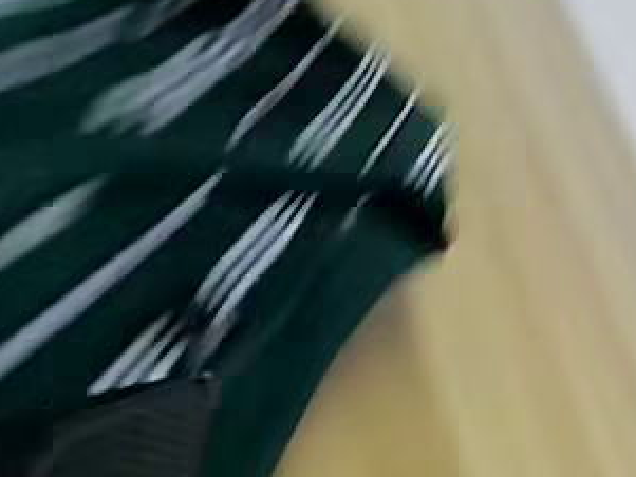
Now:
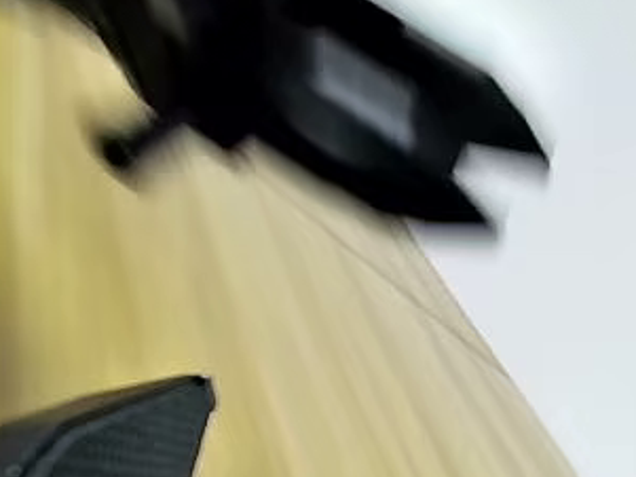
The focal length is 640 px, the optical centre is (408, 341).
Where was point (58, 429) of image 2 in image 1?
on the gripper
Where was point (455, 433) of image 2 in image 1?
[515, 36]
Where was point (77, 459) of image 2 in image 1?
on the gripper
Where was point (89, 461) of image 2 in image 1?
on the gripper
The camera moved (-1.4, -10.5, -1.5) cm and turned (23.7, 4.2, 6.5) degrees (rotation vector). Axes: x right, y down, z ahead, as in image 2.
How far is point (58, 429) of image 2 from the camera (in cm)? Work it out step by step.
In image 1: it moves with the camera, so can't triangulate
Estimated depth: about 6.7 cm
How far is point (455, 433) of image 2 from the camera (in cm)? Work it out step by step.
In image 1: (515, 36)
Lens distortion: small
Without the rotation = (515, 36) rotated by (-23.7, -4.2, -6.5) degrees = (441, 316)
Parallax in y = 316 - 433 = -117 px
Pixels from centre = 316 - 341 = -25 px
Depth = (focal length * move down - pixels from centre * move ahead) / parallax = (640 * (-10.5) - (-25) * (-1.5)) / (-117) = (-6720 - 37.5) / (-117) = -6757.5 / (-117) = 57.8 cm
